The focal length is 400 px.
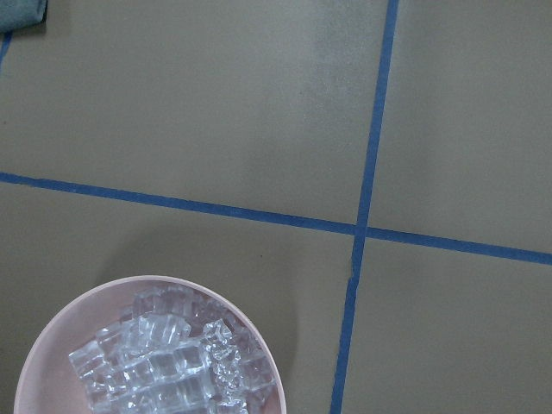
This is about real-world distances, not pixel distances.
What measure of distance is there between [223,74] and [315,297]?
241 mm

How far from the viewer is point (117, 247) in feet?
1.311

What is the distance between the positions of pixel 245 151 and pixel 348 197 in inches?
4.38

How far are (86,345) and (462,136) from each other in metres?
0.389

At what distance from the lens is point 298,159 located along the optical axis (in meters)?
0.391

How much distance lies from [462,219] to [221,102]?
0.260 meters

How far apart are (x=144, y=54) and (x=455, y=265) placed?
37.4cm

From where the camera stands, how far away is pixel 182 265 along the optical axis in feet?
1.284

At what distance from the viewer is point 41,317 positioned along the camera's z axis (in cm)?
40.0

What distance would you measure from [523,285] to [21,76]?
54.6cm

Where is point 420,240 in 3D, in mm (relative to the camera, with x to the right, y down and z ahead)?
(134, 32, 374)

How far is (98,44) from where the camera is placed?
42.3 cm

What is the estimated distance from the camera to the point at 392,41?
394 millimetres

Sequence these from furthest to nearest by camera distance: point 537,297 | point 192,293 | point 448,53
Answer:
point 448,53
point 537,297
point 192,293

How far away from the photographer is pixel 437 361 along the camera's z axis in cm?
36.2

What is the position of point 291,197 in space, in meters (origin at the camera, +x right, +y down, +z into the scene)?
(0.014, -0.007, 0.388)

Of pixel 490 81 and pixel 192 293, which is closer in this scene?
pixel 192 293

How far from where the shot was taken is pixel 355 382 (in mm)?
366

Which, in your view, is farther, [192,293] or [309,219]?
[309,219]

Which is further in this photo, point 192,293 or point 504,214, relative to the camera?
point 504,214

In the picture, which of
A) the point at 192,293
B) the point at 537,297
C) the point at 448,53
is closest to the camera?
the point at 192,293

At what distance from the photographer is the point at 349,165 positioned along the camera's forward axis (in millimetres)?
386

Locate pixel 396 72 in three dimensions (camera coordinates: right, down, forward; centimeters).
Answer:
(11.7, -13.0, 39.1)
